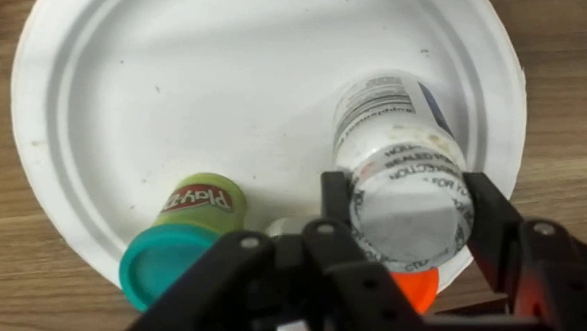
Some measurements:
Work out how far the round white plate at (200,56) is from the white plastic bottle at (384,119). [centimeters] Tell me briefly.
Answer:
Approximately 8.9 cm.
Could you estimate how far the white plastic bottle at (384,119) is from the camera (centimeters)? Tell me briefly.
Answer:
17.2 cm.
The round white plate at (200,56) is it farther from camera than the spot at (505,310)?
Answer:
No.
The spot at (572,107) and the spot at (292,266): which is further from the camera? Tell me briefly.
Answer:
That would be the spot at (572,107).
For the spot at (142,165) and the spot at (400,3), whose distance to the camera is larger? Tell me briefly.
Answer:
It's the spot at (142,165).
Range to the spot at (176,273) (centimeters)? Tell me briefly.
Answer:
The camera is 21.3 cm from the spot at (176,273).
